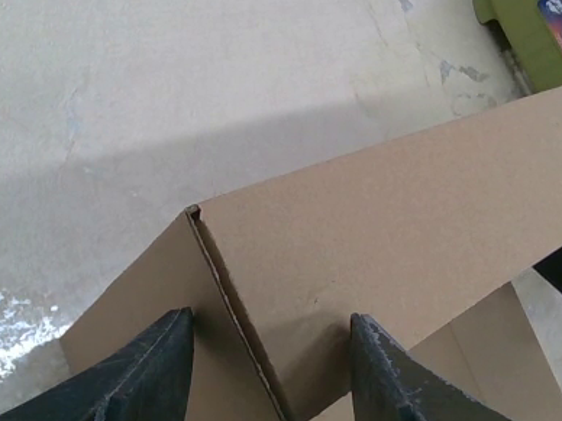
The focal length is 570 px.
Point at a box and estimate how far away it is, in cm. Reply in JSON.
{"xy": [399, 232], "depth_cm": 17.0}
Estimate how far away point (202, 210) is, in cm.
14.1
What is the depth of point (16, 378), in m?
0.26
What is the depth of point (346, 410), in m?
0.35
